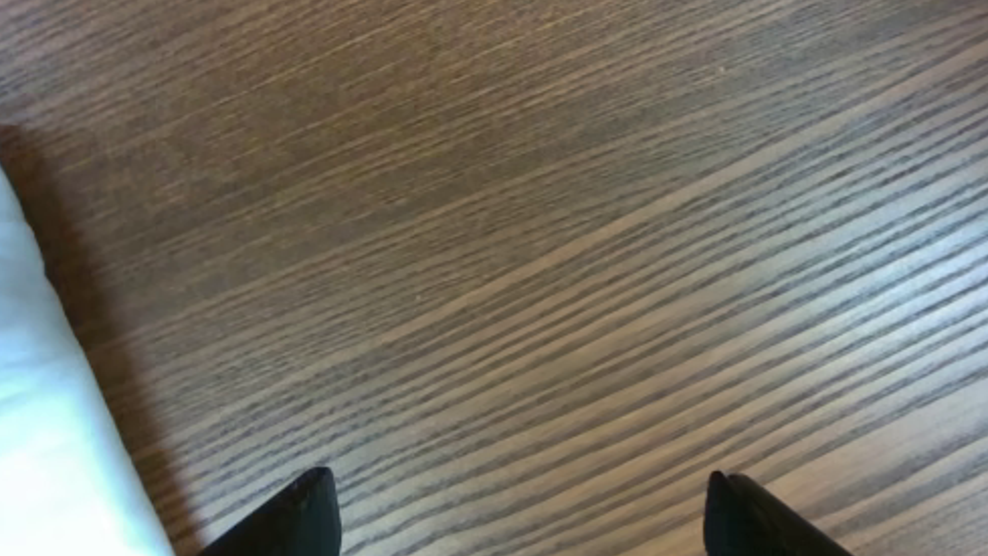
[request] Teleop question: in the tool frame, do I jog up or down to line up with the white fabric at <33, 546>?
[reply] Down
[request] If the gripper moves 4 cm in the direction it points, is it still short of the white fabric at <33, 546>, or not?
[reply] Yep
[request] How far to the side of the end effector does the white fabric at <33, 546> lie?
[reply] 14.0 cm left
